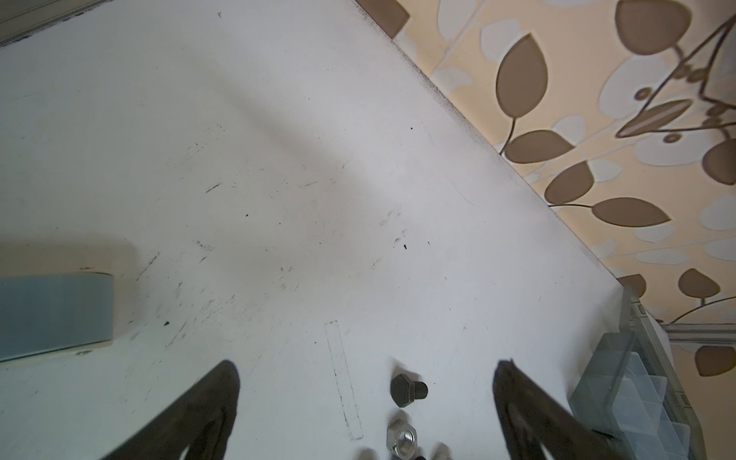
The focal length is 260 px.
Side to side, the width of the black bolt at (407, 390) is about 2.9 cm.
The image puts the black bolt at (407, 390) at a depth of 22.3 cm.
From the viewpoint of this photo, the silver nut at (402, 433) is 22.2 cm away.
